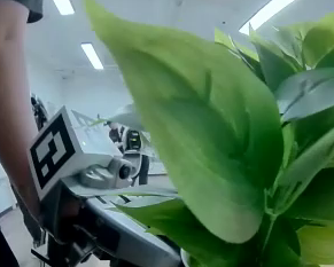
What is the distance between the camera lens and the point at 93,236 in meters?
0.17

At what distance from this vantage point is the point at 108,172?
0.774 ft

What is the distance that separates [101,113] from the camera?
16.144 feet

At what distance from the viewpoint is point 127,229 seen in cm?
15.8

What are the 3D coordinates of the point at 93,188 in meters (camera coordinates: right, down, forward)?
(-0.090, 0.059, 0.208)

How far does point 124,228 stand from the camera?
159 millimetres

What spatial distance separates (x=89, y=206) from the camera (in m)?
0.18

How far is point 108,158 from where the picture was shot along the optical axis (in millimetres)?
244

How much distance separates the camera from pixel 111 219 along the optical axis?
0.549 ft

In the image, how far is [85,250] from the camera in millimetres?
187

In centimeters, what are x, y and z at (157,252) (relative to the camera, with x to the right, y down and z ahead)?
(-1.7, 11.1, 14.6)
